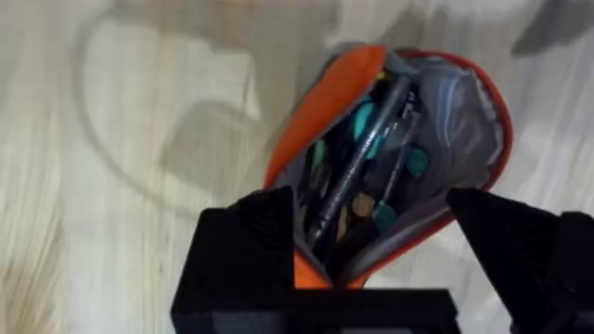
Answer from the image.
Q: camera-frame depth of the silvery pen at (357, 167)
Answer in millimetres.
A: 256
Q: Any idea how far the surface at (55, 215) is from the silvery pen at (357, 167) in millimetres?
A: 249
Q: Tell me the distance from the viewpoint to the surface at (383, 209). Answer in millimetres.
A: 273
